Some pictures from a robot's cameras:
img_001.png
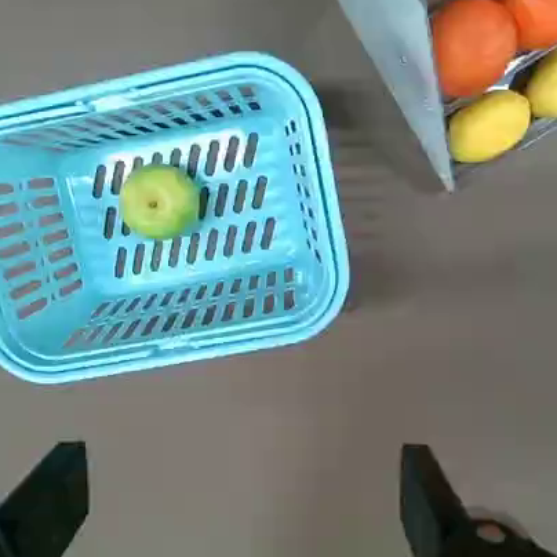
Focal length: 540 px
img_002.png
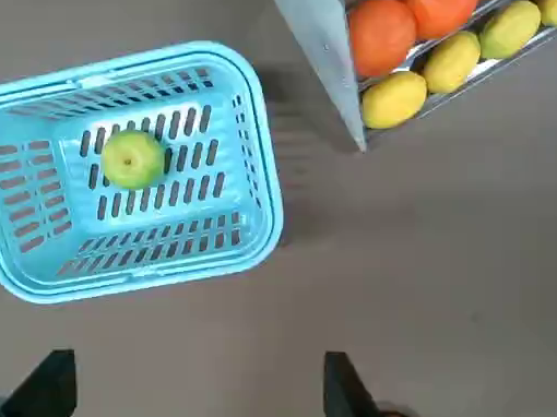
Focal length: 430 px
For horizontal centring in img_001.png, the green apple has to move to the right.
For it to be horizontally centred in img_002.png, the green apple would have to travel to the right.
